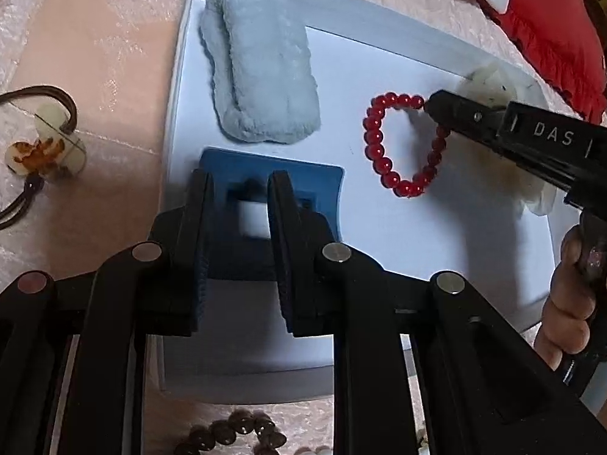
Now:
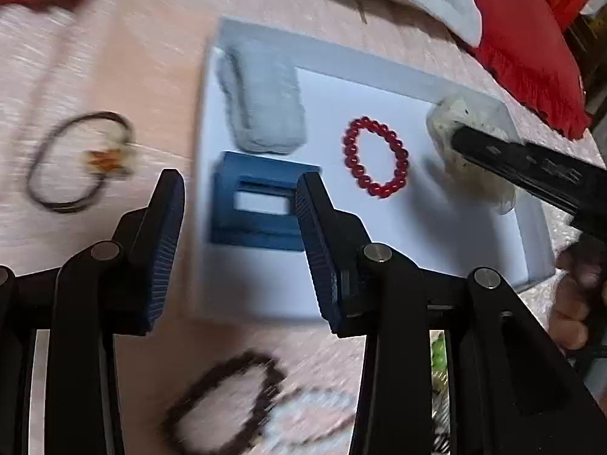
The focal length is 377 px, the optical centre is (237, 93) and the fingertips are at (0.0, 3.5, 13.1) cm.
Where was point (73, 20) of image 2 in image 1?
out of view
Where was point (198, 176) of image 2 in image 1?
[166, 179]
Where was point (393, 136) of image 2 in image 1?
[423, 119]
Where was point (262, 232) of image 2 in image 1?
[260, 262]
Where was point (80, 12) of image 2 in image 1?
out of view
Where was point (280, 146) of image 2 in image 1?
[283, 134]
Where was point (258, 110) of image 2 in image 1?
[254, 83]
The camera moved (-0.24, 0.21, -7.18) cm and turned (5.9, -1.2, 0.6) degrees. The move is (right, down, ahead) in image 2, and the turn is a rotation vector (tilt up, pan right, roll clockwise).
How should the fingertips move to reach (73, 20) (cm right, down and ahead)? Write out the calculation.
Same point in image 1: out of view, so can't triangulate
Depth: about 26.2 cm
Right of the camera: about -12.4 cm
Down from the camera: about -5.6 cm
From the fingertips = (right, down, depth) - fingertips = (-12.4, -5.6, 26.2) - (0.0, 3.5, 13.1) = (-12.4, -9.1, 13.1) cm
Is that point where the fingertips would close? no
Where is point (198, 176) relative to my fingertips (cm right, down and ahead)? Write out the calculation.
Same point in image 1: (166, 179)
Lens distortion: small
With the camera's turn undone = (166, 179) rotated by (-5.9, 1.2, -0.6) degrees = (173, 221)
Parallax in y = 221 - 176 = 45 px
Pixels from centre = 221 - 93 = 128 px
Depth = (focal length * move down - pixels from centre * move ahead) / parallax = (377 * 0.21 - 128 * (-7.18)) / 45 = (79.17 - (-919.04)) / 45 = 998.21 / 45 = 22.2 cm
Right of the camera: about -2.4 cm
Down from the camera: about 5.0 cm
From the fingertips = (right, down, depth) - fingertips = (-2.4, 5.0, 22.2) - (0.0, 3.5, 13.1) = (-2.4, 1.5, 9.1) cm
Is that point where the fingertips would close? no
